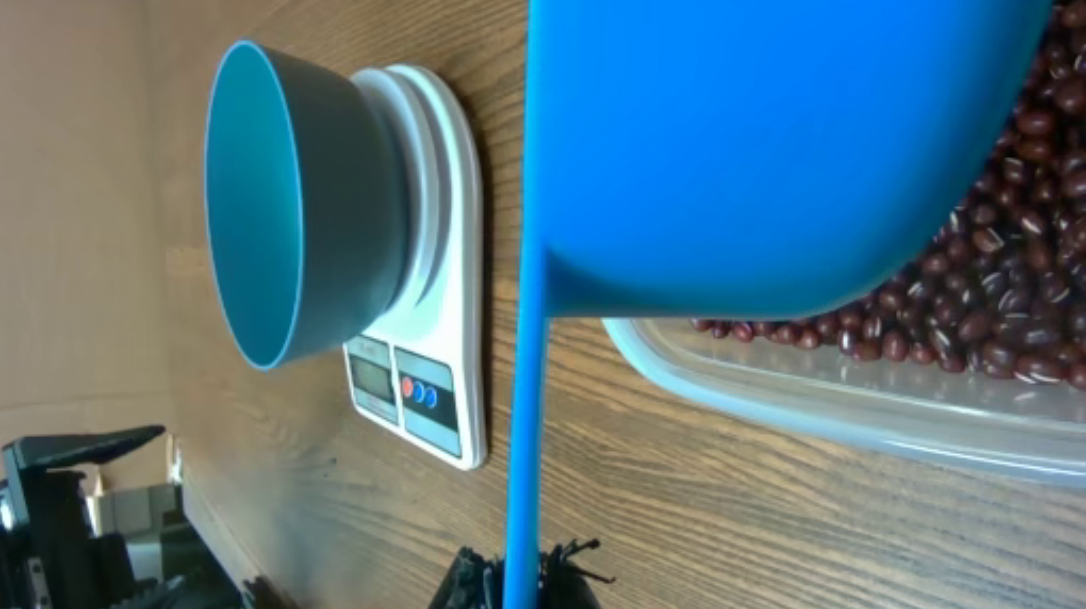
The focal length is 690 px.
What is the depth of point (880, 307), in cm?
18.0
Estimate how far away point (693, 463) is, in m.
0.274
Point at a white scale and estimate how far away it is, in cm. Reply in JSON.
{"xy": [416, 352], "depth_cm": 39.7}
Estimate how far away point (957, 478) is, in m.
0.197
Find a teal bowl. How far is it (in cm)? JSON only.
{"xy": [307, 211], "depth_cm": 29.6}
